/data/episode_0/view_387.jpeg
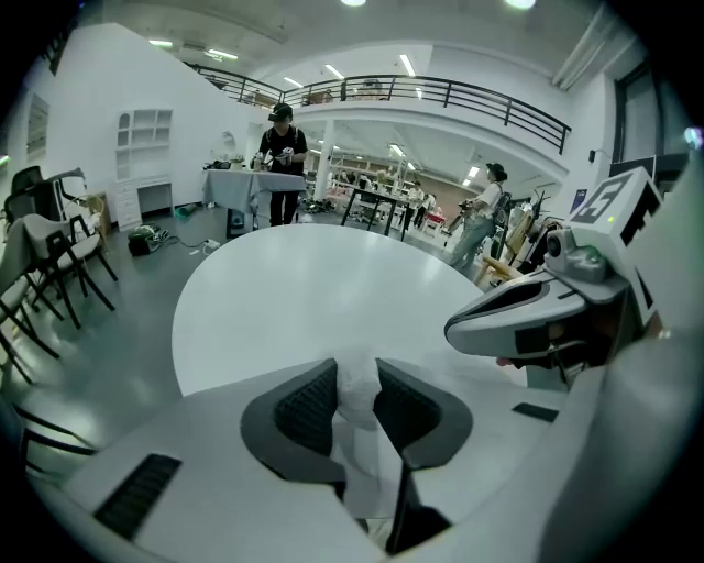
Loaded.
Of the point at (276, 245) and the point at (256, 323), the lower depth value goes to the point at (256, 323).
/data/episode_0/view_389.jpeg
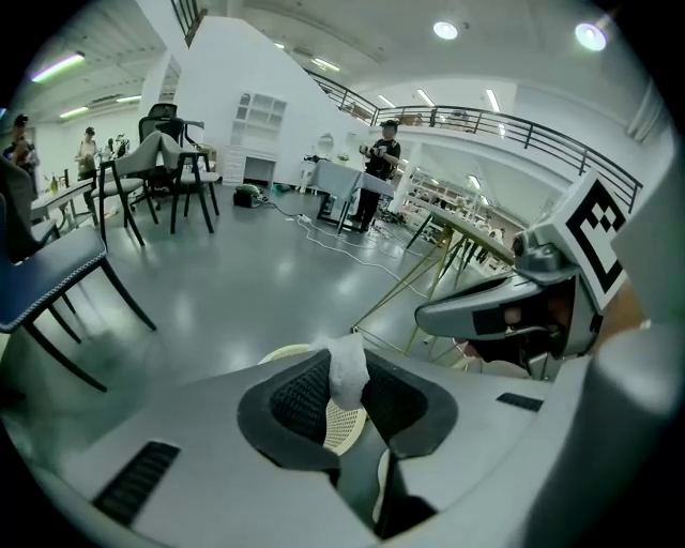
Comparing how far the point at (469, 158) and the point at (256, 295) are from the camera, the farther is the point at (469, 158).
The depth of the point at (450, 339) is 3.4 feet.
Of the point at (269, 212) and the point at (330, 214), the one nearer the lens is the point at (269, 212).
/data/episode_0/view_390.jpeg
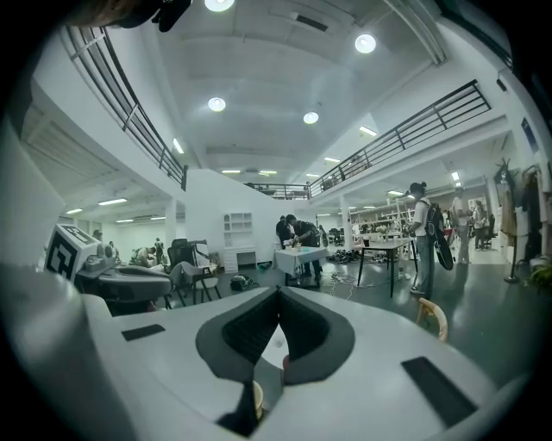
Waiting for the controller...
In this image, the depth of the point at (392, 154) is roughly 10.1 feet.
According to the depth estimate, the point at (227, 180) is 15.3 feet from the camera.
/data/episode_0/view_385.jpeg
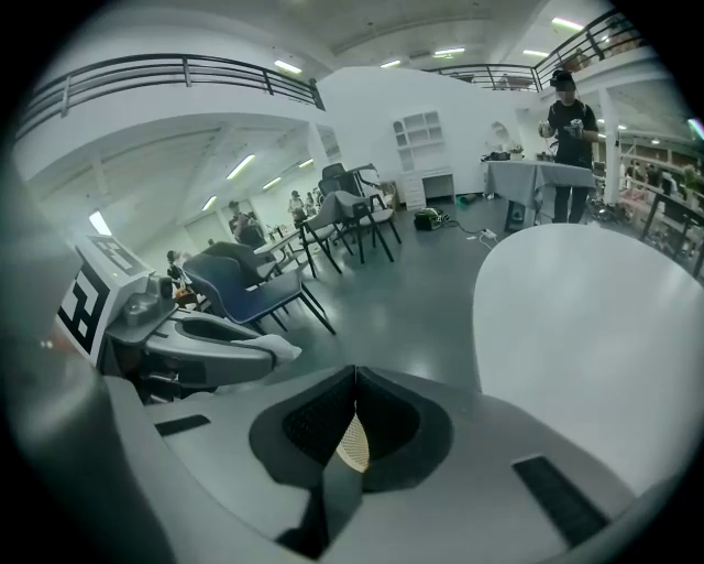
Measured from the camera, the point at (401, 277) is 4.7 feet away.
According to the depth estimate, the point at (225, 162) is 9.2 feet from the camera.
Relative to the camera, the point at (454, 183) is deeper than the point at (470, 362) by 7.0 feet.
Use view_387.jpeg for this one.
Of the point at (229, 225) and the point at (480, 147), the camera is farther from the point at (480, 147).
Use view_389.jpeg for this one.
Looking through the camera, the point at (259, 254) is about 3.8 feet away.
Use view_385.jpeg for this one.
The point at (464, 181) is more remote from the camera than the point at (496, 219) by 3.8 feet.
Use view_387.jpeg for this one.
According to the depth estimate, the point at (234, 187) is 3.9 feet from the camera.
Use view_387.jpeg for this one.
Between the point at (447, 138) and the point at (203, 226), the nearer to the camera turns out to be the point at (203, 226).
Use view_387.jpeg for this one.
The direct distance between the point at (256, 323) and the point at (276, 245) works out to 0.6 feet.
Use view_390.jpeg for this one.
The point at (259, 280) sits 10.3 feet from the camera.
